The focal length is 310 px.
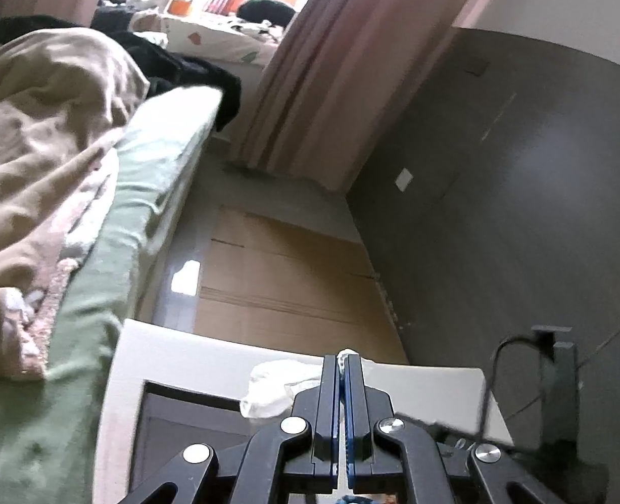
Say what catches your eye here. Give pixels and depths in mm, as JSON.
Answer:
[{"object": "crumpled white cloth", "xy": [277, 384], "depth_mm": 143}, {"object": "open dark box", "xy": [186, 417], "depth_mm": 169}]

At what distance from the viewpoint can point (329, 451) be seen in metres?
0.070

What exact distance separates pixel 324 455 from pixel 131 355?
7.89 inches

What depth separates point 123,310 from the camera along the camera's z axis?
0.270 m

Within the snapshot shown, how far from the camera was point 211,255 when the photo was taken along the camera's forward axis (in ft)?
3.217

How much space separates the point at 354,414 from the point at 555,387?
0.149 m

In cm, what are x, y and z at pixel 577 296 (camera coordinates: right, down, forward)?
(59.3, 8.4, 50.0)

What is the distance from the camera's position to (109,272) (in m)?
0.268

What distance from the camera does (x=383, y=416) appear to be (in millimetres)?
81

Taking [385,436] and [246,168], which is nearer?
[385,436]

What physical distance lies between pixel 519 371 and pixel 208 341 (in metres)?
0.706

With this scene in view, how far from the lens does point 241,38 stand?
1175 millimetres

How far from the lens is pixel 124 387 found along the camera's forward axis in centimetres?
18.4

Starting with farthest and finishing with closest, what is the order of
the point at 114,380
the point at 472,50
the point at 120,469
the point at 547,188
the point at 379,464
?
the point at 472,50
the point at 547,188
the point at 114,380
the point at 120,469
the point at 379,464

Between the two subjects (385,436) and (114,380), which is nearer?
(385,436)

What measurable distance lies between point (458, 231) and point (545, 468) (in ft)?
2.961

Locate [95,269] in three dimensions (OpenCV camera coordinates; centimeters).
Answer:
(-21.5, 1.1, 25.7)

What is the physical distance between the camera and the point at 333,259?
4.082 feet
